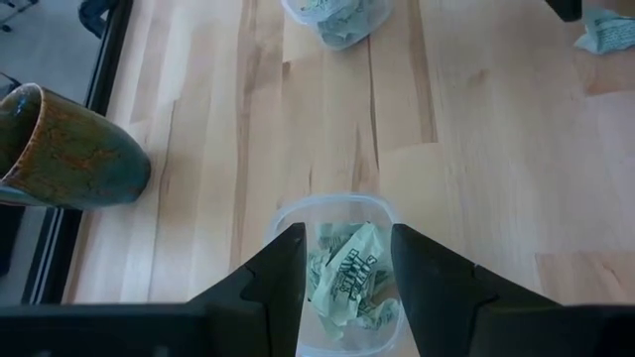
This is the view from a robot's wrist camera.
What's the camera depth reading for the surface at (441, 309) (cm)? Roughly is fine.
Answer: 7 cm, roughly.
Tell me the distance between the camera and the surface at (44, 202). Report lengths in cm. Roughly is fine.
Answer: About 27 cm.
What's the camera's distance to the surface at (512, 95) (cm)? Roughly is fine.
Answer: Approximately 21 cm.
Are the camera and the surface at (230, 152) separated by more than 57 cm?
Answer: no
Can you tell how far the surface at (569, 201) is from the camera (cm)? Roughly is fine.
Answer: About 18 cm.
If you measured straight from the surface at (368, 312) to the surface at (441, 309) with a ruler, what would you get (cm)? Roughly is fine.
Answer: I'd say 10 cm.
